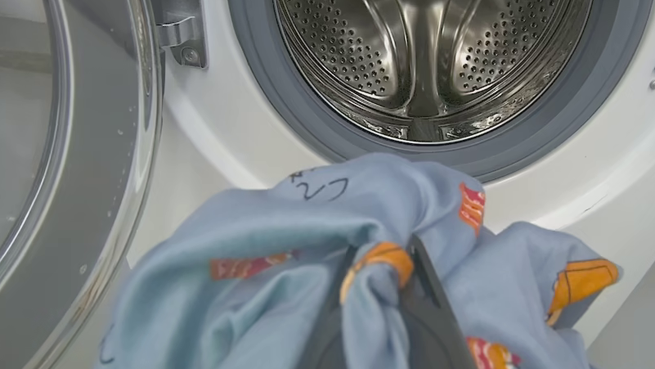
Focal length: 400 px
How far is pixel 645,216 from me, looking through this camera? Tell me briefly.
Looks like 34.3 cm.

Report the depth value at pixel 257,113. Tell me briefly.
Approximately 36.0 cm.

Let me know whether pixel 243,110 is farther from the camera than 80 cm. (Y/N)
N

